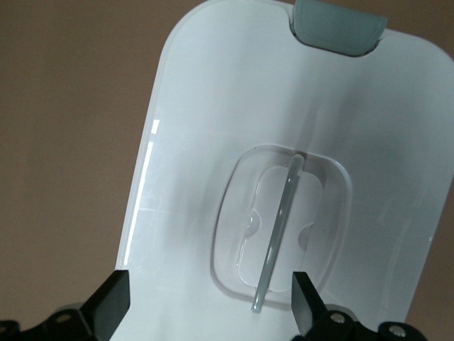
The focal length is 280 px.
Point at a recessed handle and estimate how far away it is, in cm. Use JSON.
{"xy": [277, 229], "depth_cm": 21.2}
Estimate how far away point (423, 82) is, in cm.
19.8
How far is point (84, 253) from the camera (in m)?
0.22
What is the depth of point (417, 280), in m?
0.21
